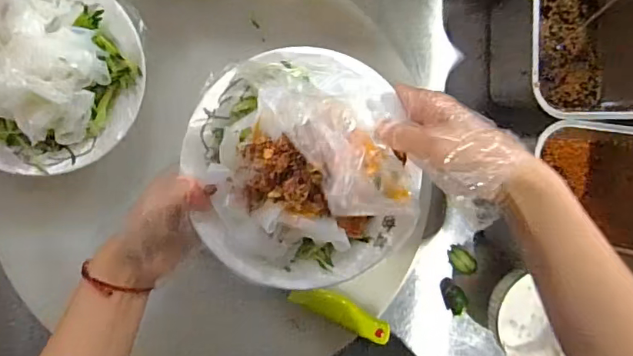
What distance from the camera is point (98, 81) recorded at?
1.502 ft

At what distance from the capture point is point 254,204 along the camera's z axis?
1.243 ft

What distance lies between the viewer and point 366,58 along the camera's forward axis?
0.56 meters

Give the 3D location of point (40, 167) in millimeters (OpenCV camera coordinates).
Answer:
(-259, -10, 466)

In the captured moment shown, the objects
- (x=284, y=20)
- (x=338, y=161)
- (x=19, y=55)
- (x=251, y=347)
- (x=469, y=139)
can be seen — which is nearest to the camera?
(x=338, y=161)

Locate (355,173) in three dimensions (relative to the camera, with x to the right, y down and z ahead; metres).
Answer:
(0.025, -0.003, 0.324)

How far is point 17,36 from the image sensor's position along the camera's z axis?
417mm

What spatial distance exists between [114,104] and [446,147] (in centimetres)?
31.0

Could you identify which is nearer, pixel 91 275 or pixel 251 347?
pixel 91 275

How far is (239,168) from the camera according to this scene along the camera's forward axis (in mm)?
377

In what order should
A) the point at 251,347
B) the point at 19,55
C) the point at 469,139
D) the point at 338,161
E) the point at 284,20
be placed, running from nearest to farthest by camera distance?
the point at 338,161
the point at 469,139
the point at 19,55
the point at 284,20
the point at 251,347

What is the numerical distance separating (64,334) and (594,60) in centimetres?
60.6

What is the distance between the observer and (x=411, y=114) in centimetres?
40.3

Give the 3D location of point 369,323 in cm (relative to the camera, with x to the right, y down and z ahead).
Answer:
(5.7, 15.7, 55.1)

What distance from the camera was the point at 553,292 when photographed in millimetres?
389

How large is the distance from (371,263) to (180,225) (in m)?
0.16

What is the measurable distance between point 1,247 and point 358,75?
400 millimetres

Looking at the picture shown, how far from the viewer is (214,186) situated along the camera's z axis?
15.16 inches

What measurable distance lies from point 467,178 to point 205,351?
37.7 centimetres

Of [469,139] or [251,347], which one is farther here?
[251,347]

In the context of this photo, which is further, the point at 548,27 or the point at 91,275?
the point at 548,27

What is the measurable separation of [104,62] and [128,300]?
21.9cm

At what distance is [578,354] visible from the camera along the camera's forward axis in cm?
38.3
